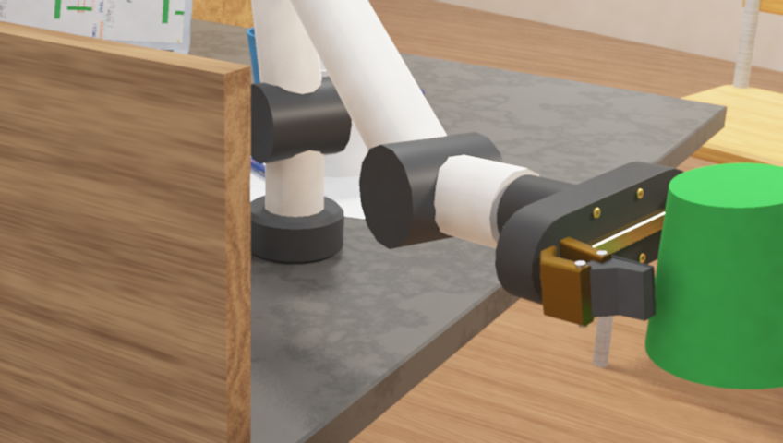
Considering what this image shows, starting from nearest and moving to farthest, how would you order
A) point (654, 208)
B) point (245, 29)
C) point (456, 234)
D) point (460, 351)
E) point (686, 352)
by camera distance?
point (686, 352) → point (654, 208) → point (456, 234) → point (245, 29) → point (460, 351)

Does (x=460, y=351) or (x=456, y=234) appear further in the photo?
(x=460, y=351)

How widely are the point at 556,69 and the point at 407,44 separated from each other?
643mm

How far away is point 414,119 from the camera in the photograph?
701mm

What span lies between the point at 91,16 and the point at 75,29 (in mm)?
29

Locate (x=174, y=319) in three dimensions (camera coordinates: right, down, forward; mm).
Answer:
(-106, 48, 577)

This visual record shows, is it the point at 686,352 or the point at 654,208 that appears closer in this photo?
the point at 686,352

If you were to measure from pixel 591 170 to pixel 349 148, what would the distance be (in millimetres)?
250

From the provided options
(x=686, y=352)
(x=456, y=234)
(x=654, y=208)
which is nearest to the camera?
(x=686, y=352)

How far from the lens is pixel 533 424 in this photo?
1.924 meters

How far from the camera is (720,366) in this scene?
1.698 ft

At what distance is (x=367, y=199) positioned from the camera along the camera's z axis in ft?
2.291

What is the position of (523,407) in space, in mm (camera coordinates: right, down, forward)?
(221, 312, 1974)

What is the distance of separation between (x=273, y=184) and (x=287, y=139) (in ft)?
0.154

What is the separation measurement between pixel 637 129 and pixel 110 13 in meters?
0.711

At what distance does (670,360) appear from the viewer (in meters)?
0.535

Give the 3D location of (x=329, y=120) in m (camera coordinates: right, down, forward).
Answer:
(-0.047, -0.077, 0.893)

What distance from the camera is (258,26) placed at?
35.01 inches

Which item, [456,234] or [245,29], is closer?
[456,234]

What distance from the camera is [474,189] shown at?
641 mm

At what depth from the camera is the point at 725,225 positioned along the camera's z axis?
1.657ft

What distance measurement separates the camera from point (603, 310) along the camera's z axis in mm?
533

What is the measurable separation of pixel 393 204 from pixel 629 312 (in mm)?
185
